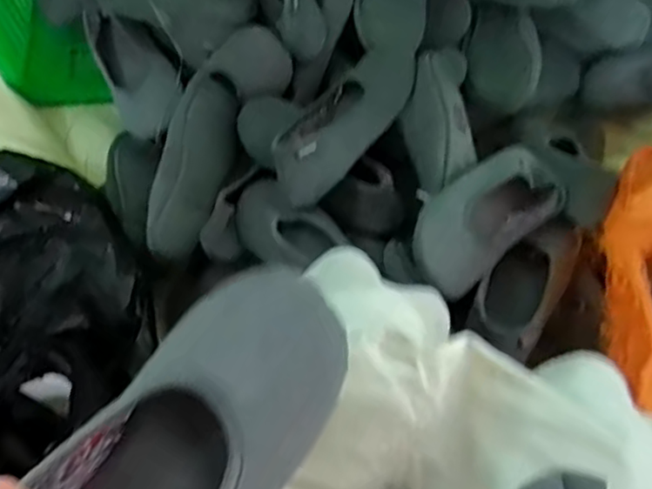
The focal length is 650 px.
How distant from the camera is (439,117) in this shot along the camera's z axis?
76.2 centimetres

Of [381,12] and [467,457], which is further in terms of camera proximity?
[381,12]

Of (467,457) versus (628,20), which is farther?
(628,20)

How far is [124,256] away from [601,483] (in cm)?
58.3

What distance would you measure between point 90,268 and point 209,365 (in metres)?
0.48

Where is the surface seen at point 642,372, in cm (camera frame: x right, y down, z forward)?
(29.4, 11.9, 62.0)

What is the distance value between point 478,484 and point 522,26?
2.322 ft

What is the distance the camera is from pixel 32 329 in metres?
0.70

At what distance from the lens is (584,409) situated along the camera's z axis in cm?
42.6

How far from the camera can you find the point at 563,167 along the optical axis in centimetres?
80.3

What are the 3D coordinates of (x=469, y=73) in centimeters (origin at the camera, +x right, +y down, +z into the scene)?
(20.0, -23.9, 91.9)

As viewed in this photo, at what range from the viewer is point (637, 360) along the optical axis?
63.0 cm

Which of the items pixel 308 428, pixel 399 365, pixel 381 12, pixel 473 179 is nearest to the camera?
pixel 308 428

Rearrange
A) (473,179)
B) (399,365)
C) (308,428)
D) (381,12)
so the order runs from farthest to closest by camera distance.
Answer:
1. (381,12)
2. (473,179)
3. (399,365)
4. (308,428)

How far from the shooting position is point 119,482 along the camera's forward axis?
0.33 metres

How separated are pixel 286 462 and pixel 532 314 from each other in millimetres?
443

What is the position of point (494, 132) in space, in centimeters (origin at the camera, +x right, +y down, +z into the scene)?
(24.1, -16.1, 95.1)

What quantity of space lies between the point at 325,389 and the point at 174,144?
52.7 cm

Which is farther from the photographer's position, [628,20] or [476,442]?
[628,20]

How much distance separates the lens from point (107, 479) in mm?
328

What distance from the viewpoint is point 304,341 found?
0.32 meters

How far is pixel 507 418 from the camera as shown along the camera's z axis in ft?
1.44

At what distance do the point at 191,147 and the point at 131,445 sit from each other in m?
0.51
